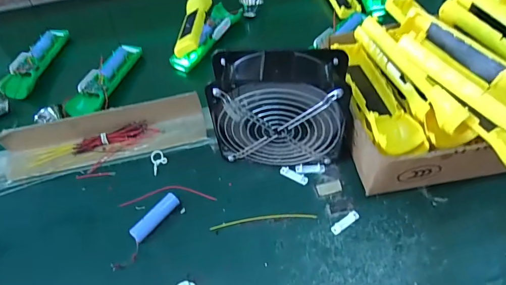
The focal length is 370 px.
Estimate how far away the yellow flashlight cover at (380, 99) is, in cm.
43.1
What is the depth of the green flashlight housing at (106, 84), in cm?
59.8
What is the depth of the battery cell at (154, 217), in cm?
43.9
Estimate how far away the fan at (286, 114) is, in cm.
43.5
